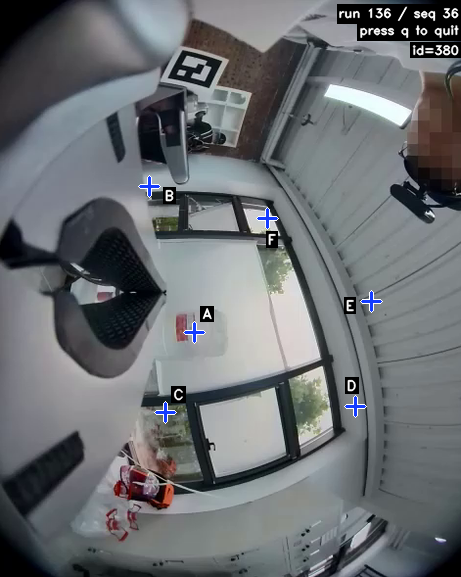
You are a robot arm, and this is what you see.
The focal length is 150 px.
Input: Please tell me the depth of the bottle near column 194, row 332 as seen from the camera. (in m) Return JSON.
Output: {"result_m": 0.685}
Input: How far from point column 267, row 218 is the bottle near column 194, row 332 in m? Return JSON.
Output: {"result_m": 2.189}
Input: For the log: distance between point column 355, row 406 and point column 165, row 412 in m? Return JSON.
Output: {"result_m": 1.814}
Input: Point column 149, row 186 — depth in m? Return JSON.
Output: {"result_m": 1.844}
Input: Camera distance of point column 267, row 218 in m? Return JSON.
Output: {"result_m": 2.238}
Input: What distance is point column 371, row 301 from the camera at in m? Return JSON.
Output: {"result_m": 1.129}
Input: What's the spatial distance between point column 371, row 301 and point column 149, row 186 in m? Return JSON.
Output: {"result_m": 3.189}
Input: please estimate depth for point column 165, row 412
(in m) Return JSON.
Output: {"result_m": 0.980}
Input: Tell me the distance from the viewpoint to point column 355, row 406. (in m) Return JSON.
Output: {"result_m": 0.919}
